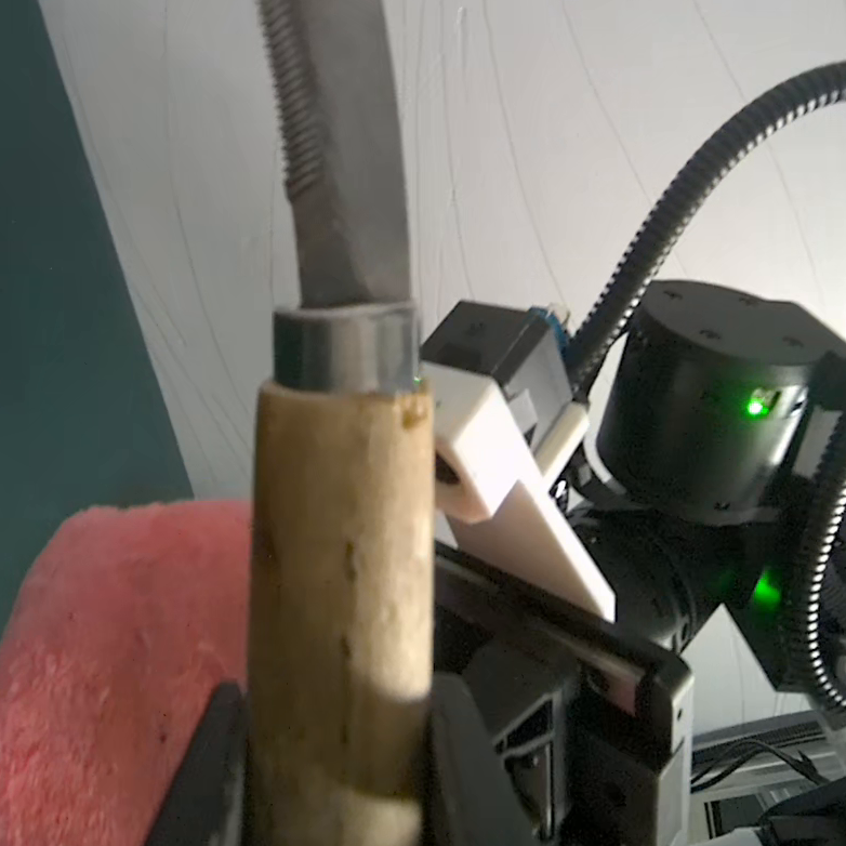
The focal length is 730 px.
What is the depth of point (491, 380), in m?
0.169
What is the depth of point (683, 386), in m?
0.223
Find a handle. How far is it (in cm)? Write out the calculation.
Pixel: (344, 730)
Edges: (249, 683), (430, 687)
Apparent size = sqrt((430 - 249)^2 + (687 - 683)^2) = 181 px
Real size ≈ 1.7 cm
Distance from the camera = focal length * real size / apparent size = 730 * 1.7 / 181 = 6.9 cm
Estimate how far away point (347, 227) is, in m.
0.066
